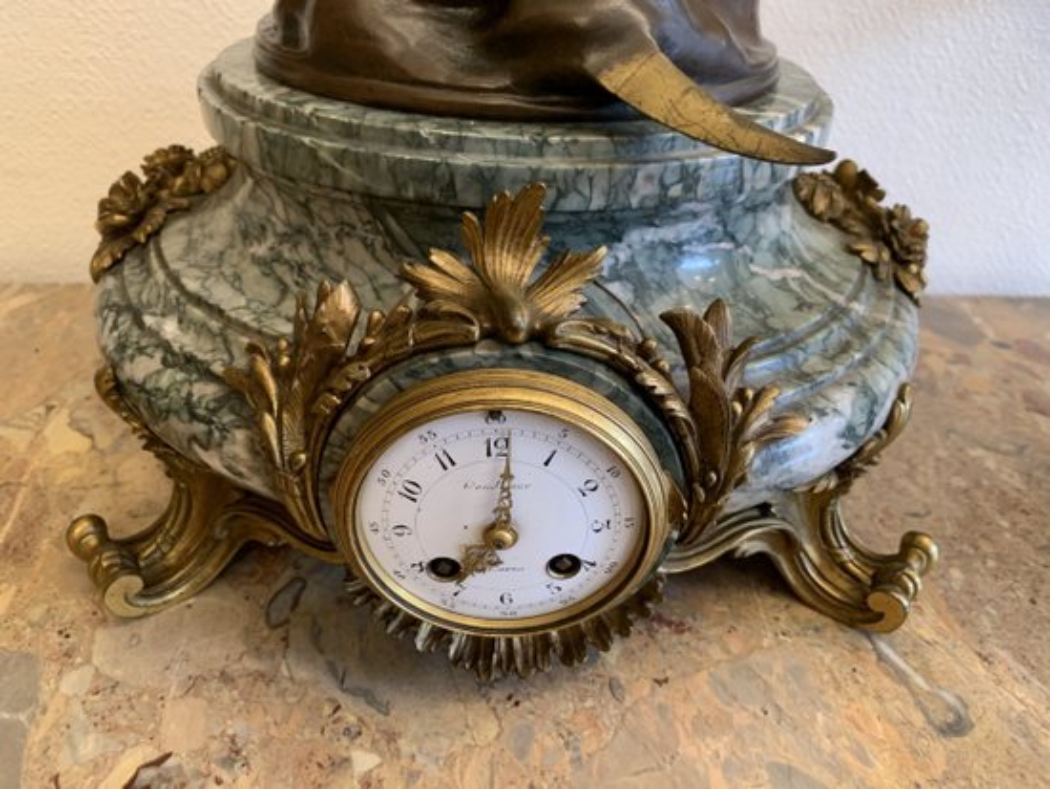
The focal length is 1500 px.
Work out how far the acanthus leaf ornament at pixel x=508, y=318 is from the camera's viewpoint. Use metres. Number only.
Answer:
0.465
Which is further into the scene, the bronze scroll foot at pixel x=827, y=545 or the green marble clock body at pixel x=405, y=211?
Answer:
bronze scroll foot
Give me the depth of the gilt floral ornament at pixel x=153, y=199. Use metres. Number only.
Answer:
0.597
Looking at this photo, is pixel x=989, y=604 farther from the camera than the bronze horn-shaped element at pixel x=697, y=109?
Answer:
Yep.
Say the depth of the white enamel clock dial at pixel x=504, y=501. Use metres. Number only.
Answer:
0.489
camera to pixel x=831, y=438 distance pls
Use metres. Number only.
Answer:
0.523
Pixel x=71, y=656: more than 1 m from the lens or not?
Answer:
Nope.
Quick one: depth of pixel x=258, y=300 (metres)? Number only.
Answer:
0.529
